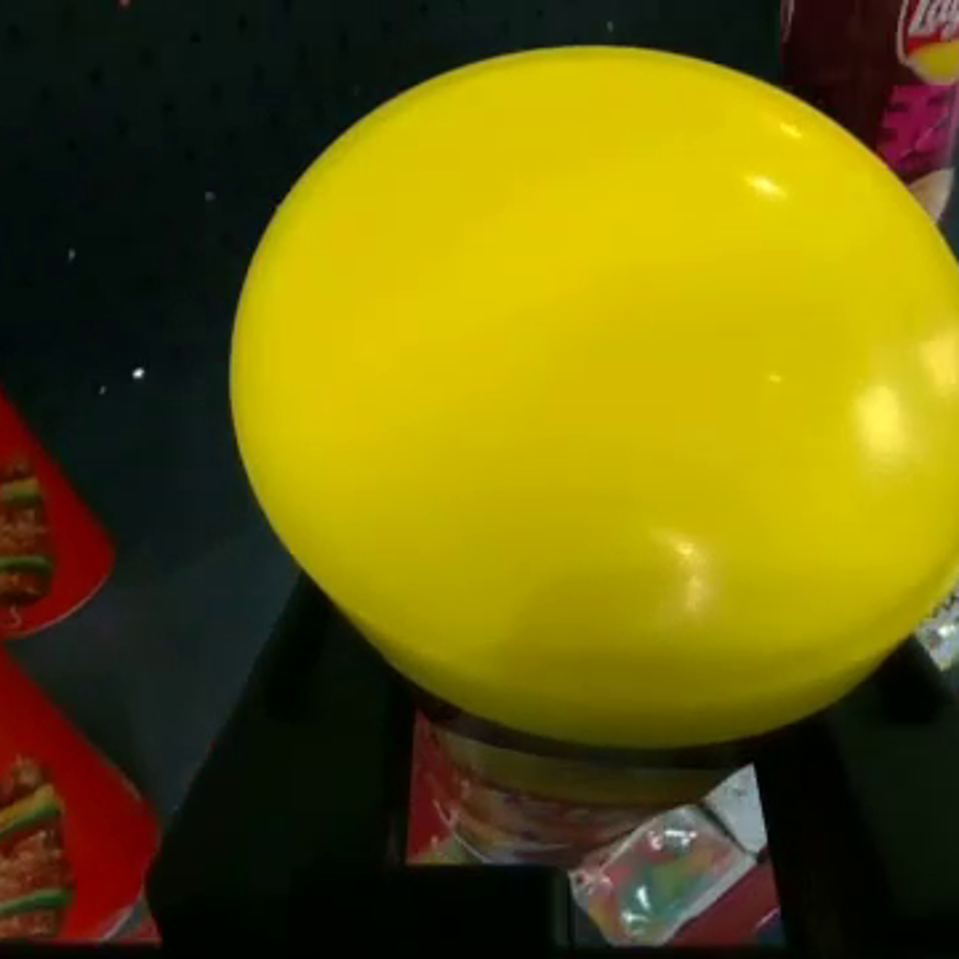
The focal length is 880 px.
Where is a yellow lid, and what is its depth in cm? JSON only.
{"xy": [614, 400], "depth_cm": 6.9}
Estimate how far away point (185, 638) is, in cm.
36.3
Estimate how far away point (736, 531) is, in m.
0.067
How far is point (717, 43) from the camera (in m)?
0.604
